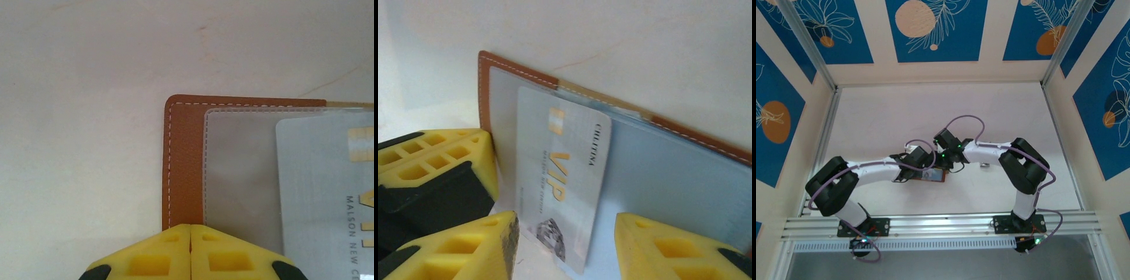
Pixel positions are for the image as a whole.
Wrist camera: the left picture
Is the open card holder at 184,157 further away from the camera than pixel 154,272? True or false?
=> True
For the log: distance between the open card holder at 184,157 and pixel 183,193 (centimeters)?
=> 1.4 cm
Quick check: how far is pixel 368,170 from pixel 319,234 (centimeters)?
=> 2.9 cm
